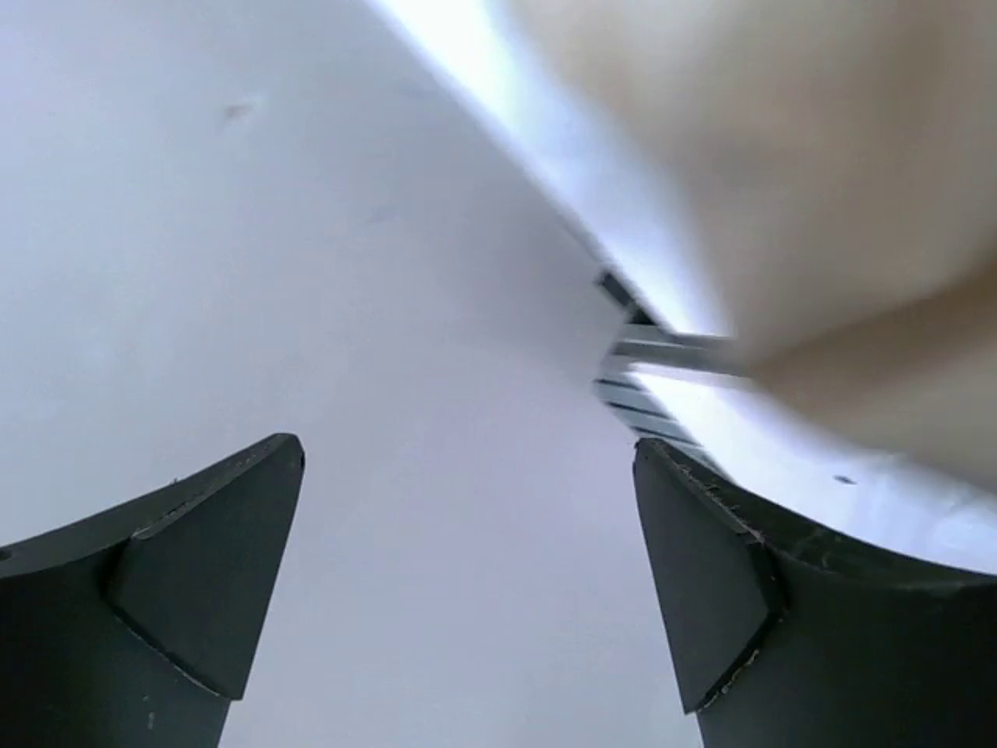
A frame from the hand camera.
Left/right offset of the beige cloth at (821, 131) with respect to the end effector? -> Right: 7.0 cm.
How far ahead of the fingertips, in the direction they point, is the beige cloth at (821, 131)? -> 3.1 cm.
